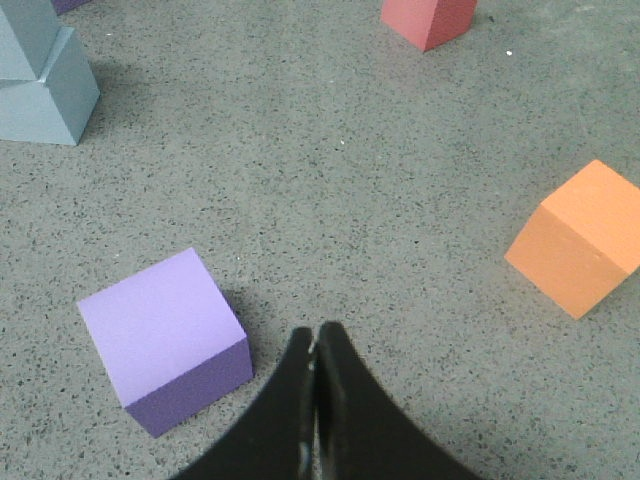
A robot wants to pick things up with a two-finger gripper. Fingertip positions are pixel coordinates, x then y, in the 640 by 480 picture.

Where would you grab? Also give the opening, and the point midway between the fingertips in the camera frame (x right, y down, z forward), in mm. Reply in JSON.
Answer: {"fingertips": [[94, 387], [243, 305]], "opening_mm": 83, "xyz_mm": [-76, 61, 262]}

